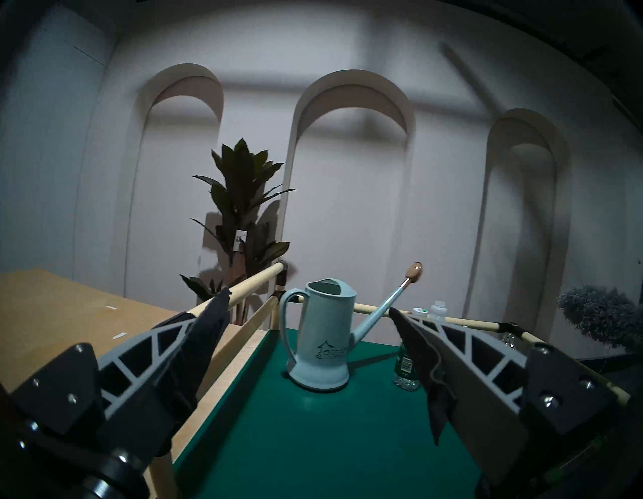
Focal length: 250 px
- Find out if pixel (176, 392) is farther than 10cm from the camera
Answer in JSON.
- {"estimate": false}
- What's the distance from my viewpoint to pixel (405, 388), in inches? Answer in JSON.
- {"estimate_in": 20.6}
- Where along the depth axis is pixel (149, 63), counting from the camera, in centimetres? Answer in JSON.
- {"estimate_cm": 159.1}
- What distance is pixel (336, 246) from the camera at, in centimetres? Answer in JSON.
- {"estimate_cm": 177.0}
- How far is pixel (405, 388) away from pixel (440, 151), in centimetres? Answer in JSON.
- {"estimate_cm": 150.4}
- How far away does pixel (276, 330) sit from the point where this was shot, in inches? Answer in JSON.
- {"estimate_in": 29.5}
